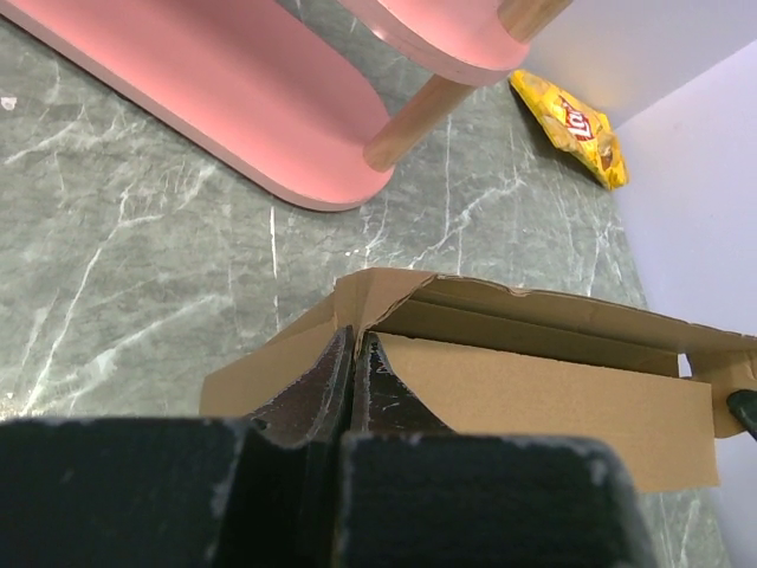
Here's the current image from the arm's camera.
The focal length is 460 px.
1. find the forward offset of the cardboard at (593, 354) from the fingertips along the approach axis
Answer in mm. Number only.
69
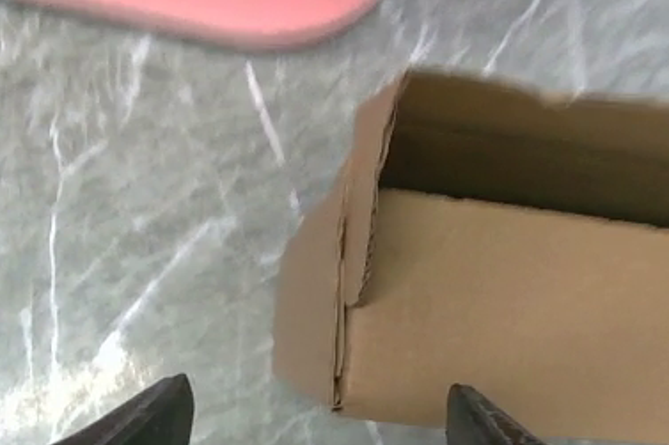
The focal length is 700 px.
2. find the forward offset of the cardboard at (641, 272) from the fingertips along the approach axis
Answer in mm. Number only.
54
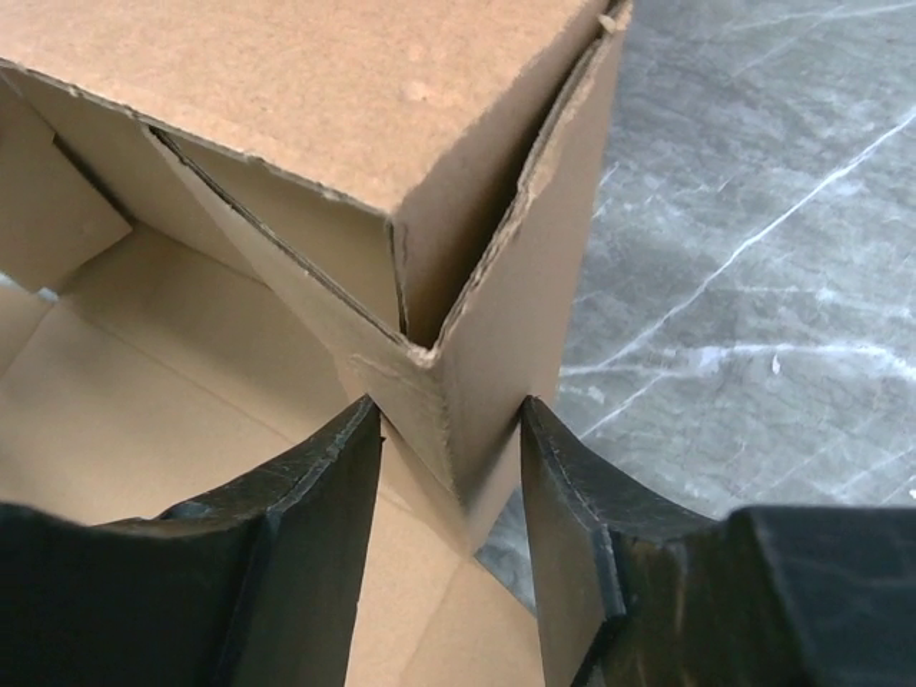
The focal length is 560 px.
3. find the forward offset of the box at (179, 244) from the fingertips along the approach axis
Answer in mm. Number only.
151
